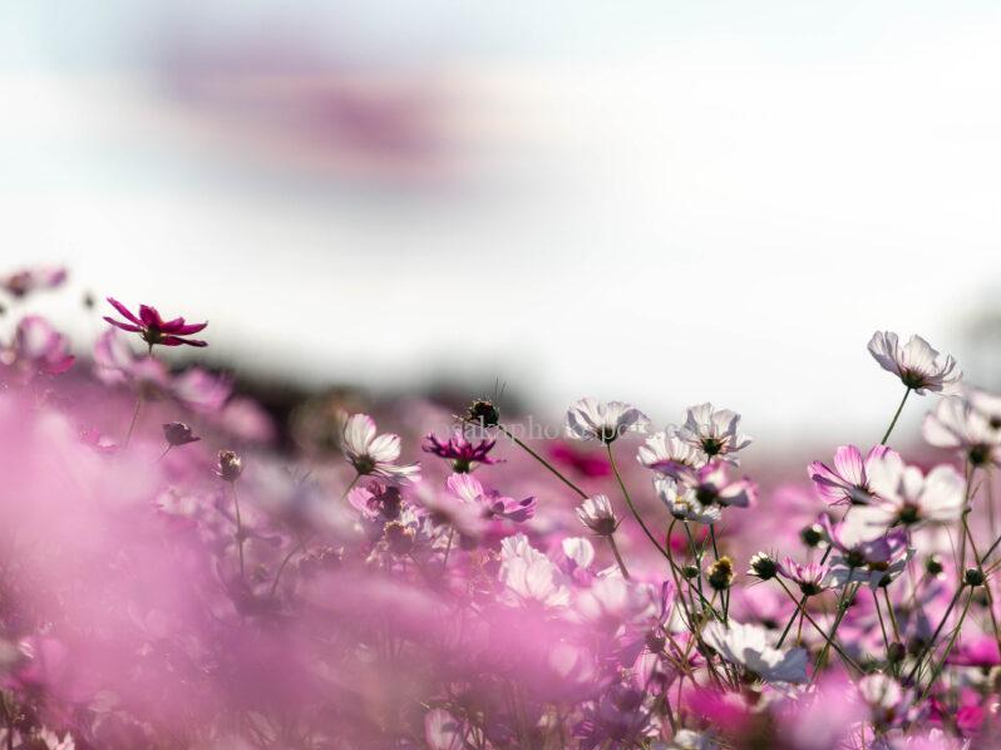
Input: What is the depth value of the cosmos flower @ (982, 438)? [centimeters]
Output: 100.2 centimeters
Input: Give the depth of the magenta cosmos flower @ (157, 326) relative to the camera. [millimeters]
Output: 1150 millimeters
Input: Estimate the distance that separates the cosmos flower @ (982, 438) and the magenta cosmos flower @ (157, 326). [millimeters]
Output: 548 millimeters
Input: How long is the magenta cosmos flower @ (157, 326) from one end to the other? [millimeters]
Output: 72 millimeters
